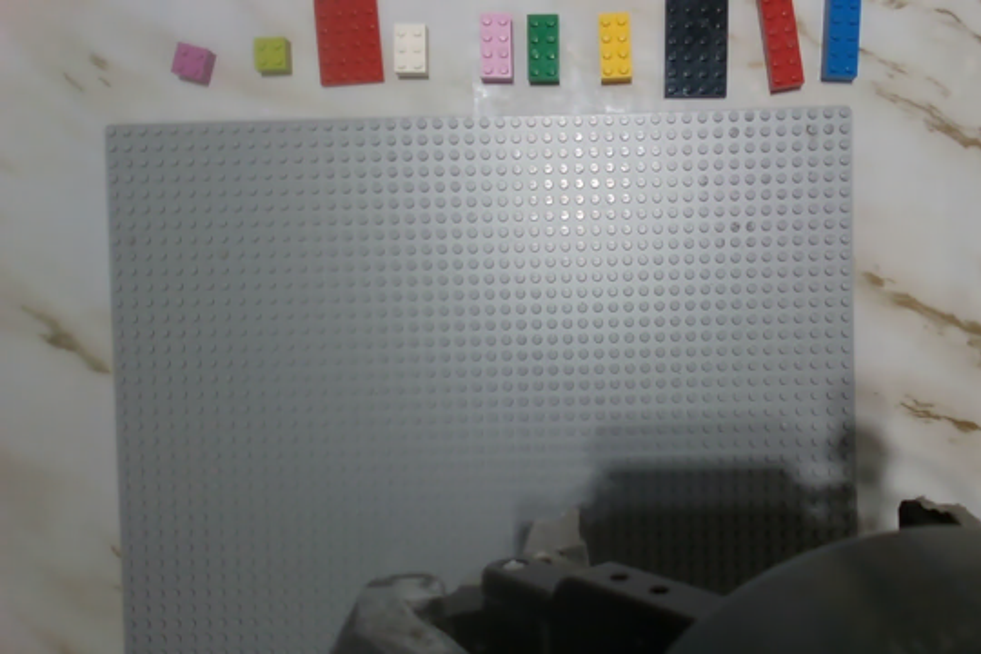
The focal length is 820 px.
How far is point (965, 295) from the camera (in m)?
0.42
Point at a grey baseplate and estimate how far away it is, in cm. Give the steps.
Location: (478, 324)
Opposite edges: (117, 391), (851, 371)
Apparent size = sqrt((851 - 117)**2 + (391 - 371)**2) = 734 px
Physical size ~ 37.8 cm
Depth = focal length * physical size / apparent size = 820 * 37.8 / 734 = 42.2 cm
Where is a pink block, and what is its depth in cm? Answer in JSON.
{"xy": [495, 69], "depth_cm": 41.5}
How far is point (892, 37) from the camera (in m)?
0.42
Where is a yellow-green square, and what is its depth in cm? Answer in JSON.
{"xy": [273, 48], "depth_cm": 41.5}
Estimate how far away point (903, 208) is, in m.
0.42
